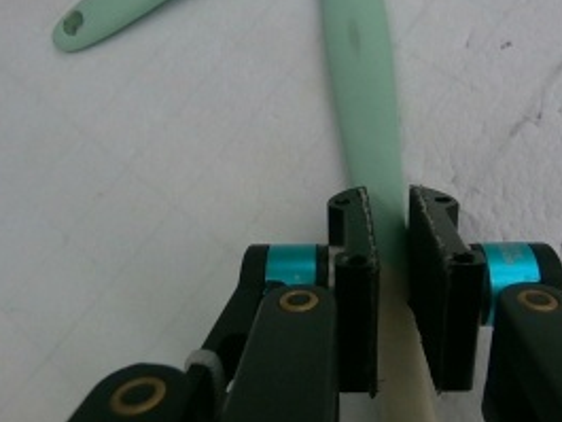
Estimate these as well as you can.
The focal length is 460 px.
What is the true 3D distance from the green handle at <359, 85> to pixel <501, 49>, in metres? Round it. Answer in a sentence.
A straight line from the green handle at <359, 85> to pixel <501, 49> would be 0.04 m long.
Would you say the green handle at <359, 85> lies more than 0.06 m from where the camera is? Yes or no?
yes
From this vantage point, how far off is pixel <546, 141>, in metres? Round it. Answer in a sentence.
Seen from the camera, pixel <546, 141> lies at a depth of 0.10 m.
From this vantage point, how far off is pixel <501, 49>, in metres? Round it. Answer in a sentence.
The scene depth at pixel <501, 49> is 0.11 m.
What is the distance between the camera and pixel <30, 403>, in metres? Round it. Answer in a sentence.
From where the picture was taken, pixel <30, 403> is about 0.11 m away.
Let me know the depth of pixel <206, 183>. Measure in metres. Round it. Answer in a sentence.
Looking through the camera, pixel <206, 183> is about 0.12 m away.
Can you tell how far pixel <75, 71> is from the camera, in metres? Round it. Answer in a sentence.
From the viewpoint of this photo, pixel <75, 71> is 0.14 m away.
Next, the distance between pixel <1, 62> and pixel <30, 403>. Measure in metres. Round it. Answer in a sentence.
The Euclidean distance from pixel <1, 62> to pixel <30, 403> measures 0.10 m.
